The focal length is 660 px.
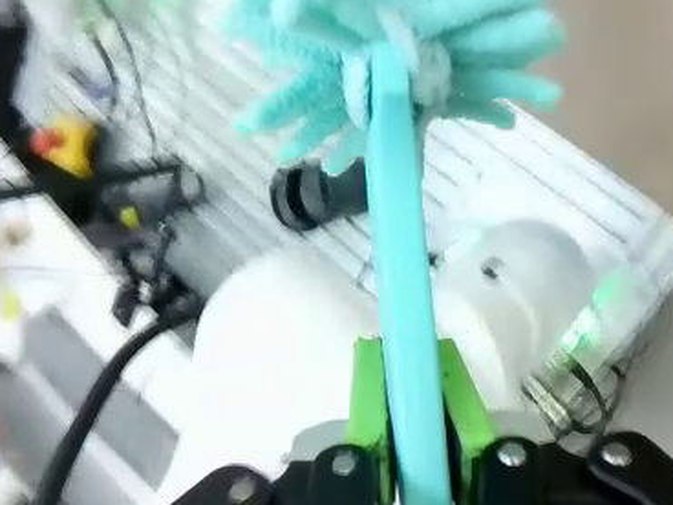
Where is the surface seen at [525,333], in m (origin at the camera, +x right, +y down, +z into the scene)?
(0.148, 0.065, 0.500)

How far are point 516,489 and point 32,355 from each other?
1123mm

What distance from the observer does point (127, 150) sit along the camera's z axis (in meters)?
0.975

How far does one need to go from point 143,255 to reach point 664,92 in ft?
2.459

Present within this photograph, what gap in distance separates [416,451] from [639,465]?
0.039m

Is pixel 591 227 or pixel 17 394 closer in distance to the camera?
pixel 591 227

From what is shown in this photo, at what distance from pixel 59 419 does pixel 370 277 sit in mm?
601

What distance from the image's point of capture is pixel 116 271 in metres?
0.926

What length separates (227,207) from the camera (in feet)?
2.929

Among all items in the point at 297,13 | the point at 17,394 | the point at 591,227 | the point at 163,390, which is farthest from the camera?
the point at 17,394

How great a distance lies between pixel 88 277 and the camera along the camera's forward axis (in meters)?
0.925

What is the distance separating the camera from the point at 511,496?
9.2 centimetres

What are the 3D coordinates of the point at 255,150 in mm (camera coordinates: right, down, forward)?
(-107, -131, 845)

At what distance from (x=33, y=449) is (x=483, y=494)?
0.994 metres

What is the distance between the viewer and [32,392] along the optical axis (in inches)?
40.39

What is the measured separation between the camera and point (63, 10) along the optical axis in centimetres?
88.2

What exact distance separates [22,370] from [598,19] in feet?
3.442

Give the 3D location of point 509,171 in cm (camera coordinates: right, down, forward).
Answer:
(17.9, -8.3, 66.1)

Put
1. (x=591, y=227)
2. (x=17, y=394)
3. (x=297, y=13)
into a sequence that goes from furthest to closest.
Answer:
(x=17, y=394), (x=591, y=227), (x=297, y=13)

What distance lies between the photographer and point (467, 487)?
11.2 cm

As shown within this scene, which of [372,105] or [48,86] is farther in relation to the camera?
[48,86]

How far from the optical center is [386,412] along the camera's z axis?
0.120 m

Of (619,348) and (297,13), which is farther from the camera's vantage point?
(619,348)
